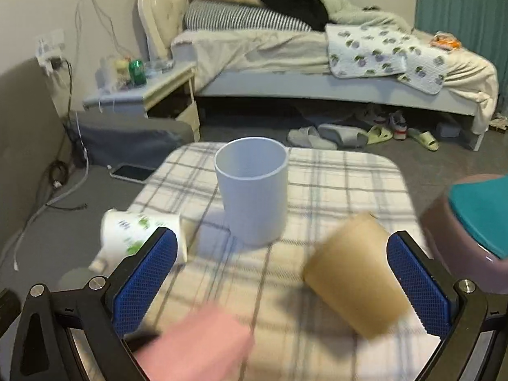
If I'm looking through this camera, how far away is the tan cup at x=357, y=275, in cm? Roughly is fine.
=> 16 centimeters
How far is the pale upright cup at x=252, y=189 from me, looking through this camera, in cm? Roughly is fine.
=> 21 centimeters
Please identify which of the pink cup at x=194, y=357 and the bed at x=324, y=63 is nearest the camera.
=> the pink cup
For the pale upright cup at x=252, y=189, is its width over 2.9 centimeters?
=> yes
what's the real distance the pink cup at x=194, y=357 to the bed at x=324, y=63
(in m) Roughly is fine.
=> 1.28 meters
